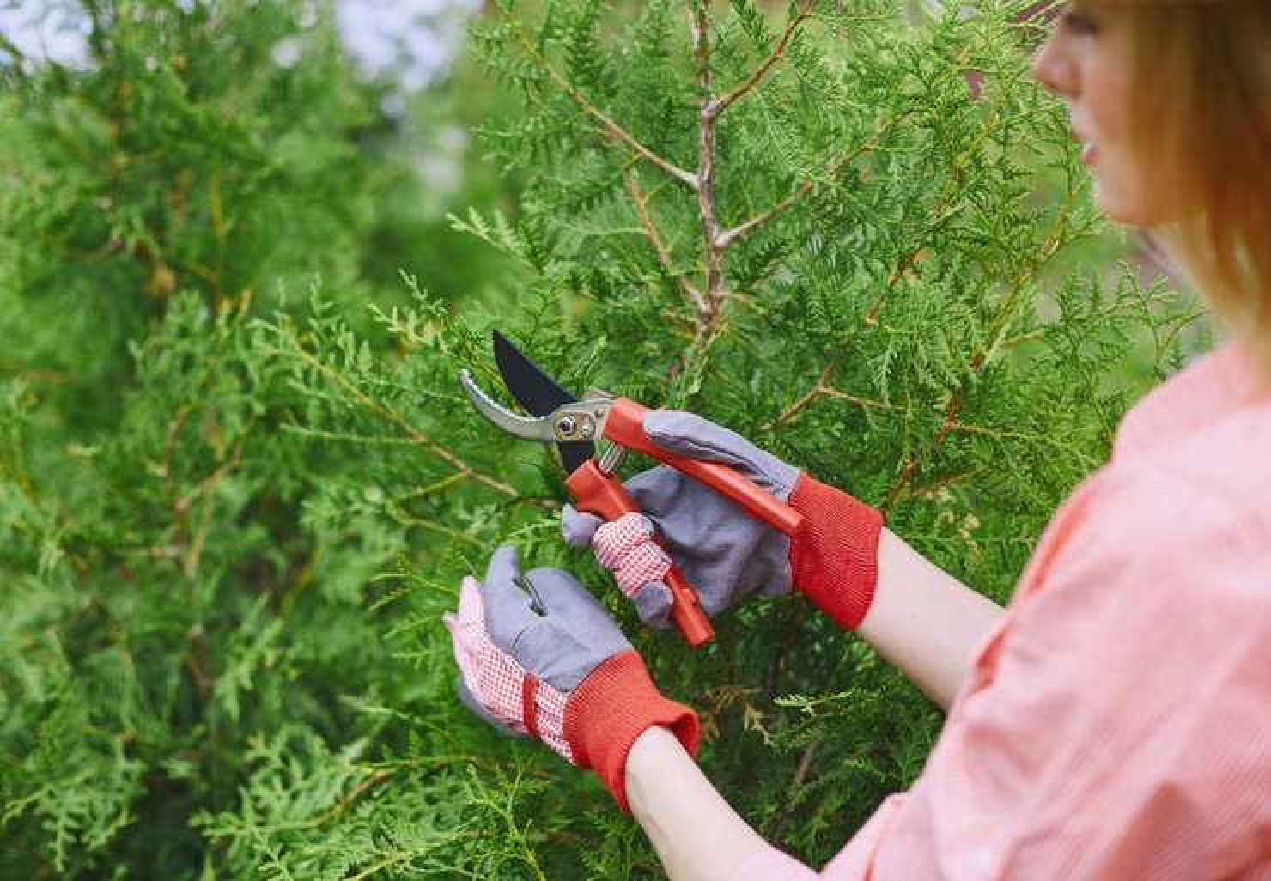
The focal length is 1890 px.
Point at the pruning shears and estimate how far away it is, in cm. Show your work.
Location: (600, 469)
Endpoints: (462, 373), (792, 534)
Size in pixels = √((792 − 462)² + (534 − 373)²) = 367 px
Physical size ≈ 21.0 cm
Depth = focal length × physical size ÷ size in pixels = 1890 × 21.0 ÷ 367 = 108.1 cm
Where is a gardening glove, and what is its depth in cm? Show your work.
Location: (730, 531)
Endpoints: (569, 507), (875, 555)
Size in pixels = √((875 − 569)² + (555 − 507)²) = 310 px
Physical size ≈ 17.5 cm
Depth = focal length × physical size ÷ size in pixels = 1890 × 17.5 ÷ 310 = 106.7 cm
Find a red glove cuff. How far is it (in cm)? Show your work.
Location: (620, 718)
Endpoints: (589, 766), (648, 672)
Size in pixels = √((648 − 589)² + (766 − 672)²) = 111 px
Physical size ≈ 6.0 cm
Depth = focal length × physical size ÷ size in pixels = 1890 × 6.0 ÷ 111 = 102.2 cm
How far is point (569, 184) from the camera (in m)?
1.216
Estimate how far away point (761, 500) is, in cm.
104.5
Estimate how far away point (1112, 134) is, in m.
0.858
